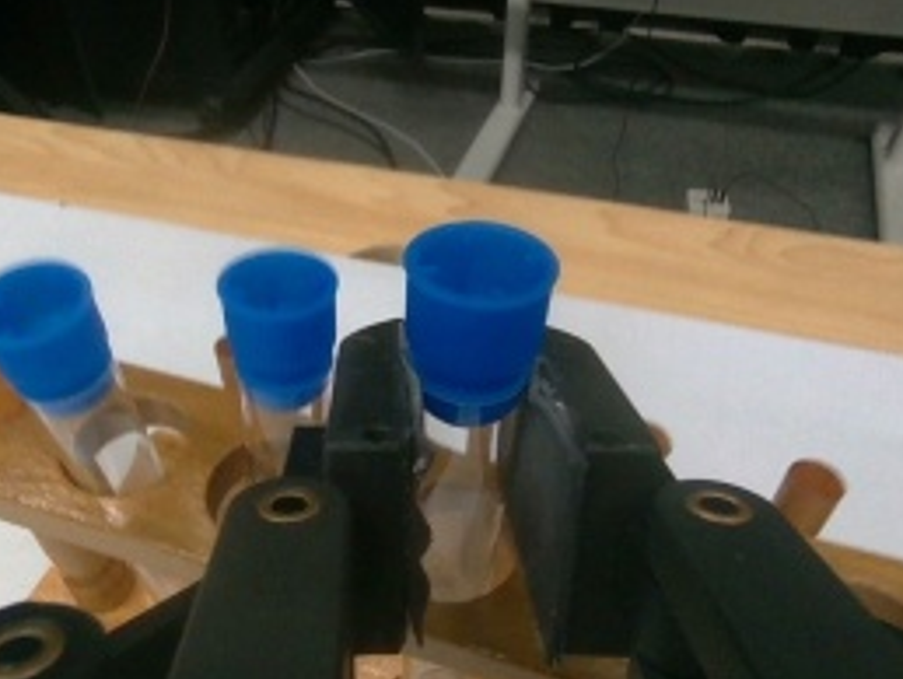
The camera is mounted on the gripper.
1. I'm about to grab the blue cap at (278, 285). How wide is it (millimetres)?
14
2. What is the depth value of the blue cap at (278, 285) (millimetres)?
104
